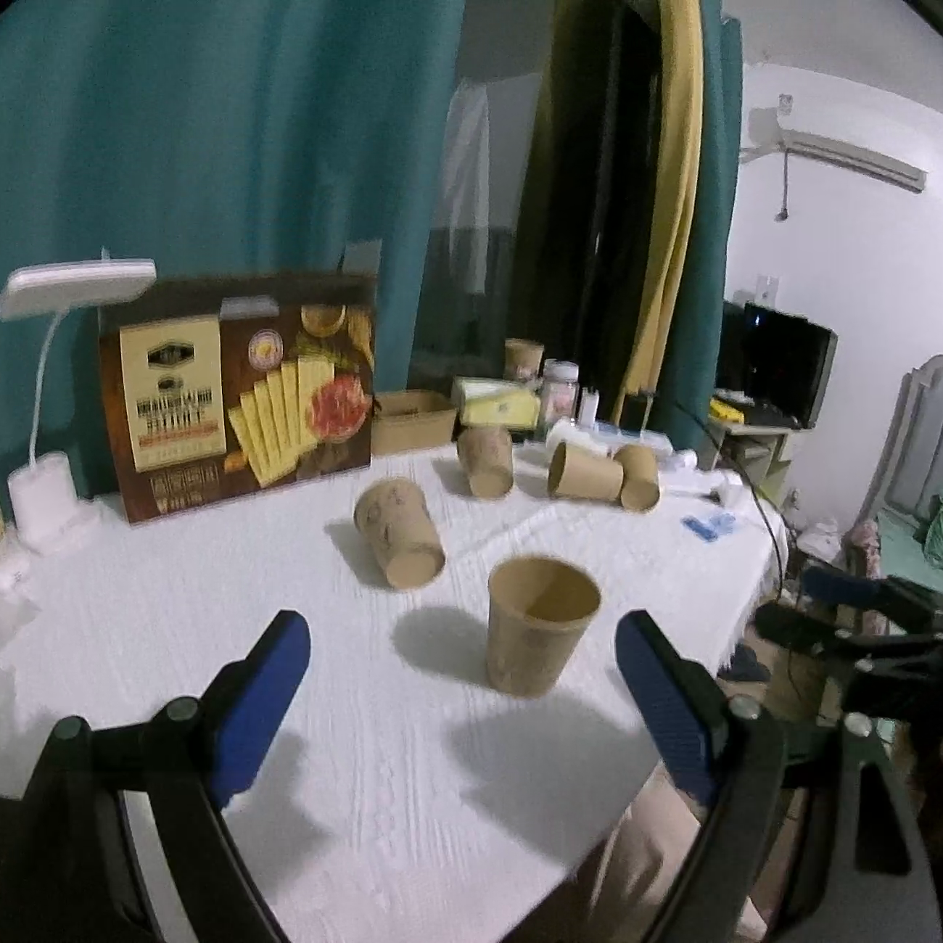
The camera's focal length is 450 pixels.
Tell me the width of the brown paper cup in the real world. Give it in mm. 63
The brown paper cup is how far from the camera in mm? 254
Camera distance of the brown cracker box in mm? 454
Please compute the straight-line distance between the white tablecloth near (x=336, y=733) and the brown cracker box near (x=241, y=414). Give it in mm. 360
